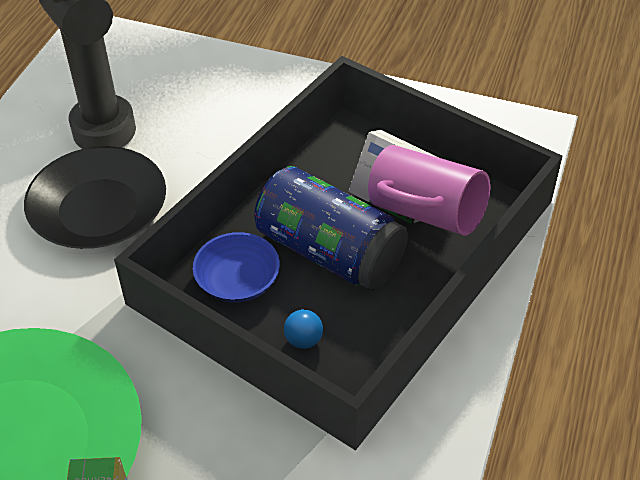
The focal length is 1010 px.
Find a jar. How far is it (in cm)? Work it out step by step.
Pixel: (330, 227)
Opposite edges: (261, 193), (398, 263)
Apparent size = sqrt((398 - 261)^2 + (263 - 193)^2) = 154 px
True size ≈ 16.5 cm
Depth = focal length * true size / apparent size = 1010 * 16.5 / 154 = 108.2 cm
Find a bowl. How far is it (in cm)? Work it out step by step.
Pixel: (236, 267)
Opposite edges: (193, 273), (278, 261)
Apparent size = sqrt((278 - 193)^2 + (273 - 261)^2) = 86 px
True size ≈ 9.2 cm
Depth = focal length * true size / apparent size = 1010 * 9.2 / 86 = 108.0 cm
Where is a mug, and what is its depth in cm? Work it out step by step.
Pixel: (429, 189)
Opposite edges: (371, 169), (486, 207)
Apparent size = sqrt((486 - 371)^2 + (207 - 169)^2) = 121 px
True size ≈ 12.8 cm
Depth = focal length * true size / apparent size = 1010 * 12.8 / 121 = 106.8 cm
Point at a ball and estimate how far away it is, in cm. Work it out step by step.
Pixel: (303, 329)
Opposite edges: (284, 329), (322, 329)
Apparent size = 322 - 284 = 38 px
True size ≈ 3.8 cm
Depth = focal length * true size / apparent size = 1010 * 3.8 / 38 = 101.0 cm
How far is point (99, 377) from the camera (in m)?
1.000
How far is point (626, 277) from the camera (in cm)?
213.1
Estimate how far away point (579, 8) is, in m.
2.748
